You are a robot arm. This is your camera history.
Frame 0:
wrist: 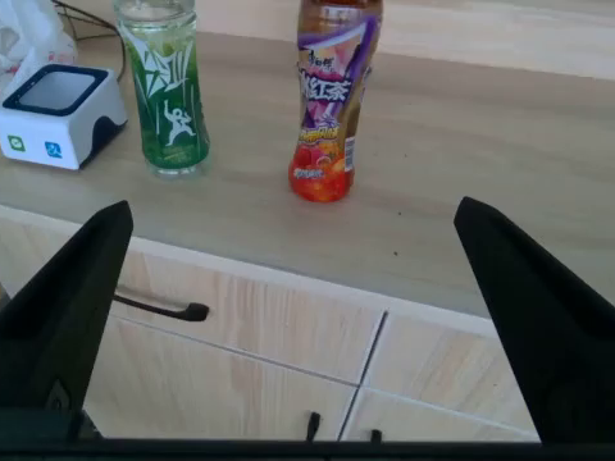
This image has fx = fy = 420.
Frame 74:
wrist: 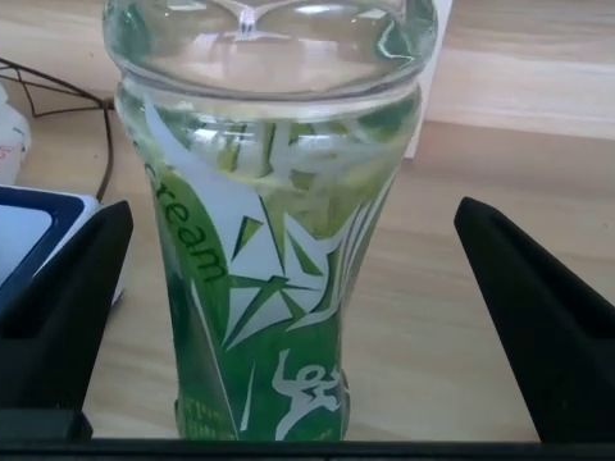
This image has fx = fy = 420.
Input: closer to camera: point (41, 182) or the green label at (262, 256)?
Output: green label at (262, 256)
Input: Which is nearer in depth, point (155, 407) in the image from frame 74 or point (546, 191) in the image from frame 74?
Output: point (155, 407) in the image from frame 74
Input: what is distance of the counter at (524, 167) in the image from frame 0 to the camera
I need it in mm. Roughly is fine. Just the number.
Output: 477
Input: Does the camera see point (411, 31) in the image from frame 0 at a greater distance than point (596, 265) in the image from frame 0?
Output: yes
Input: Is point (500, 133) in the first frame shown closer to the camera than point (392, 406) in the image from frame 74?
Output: no
